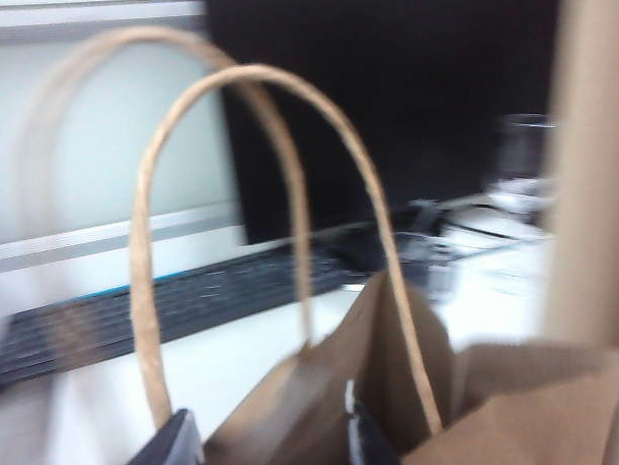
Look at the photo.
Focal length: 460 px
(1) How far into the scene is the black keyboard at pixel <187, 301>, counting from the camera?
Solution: Depth: 607 millimetres.
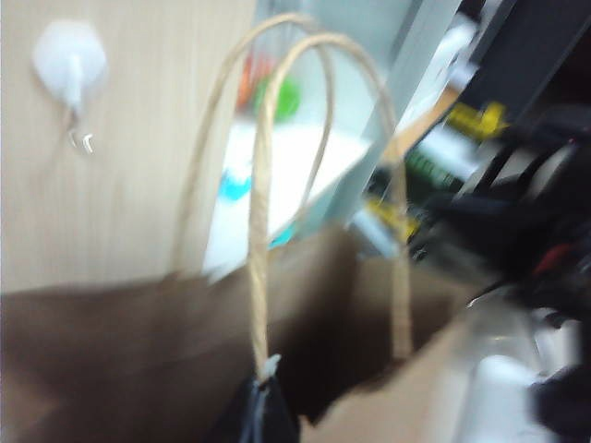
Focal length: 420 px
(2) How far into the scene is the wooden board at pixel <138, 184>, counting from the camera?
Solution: Depth: 253 millimetres.
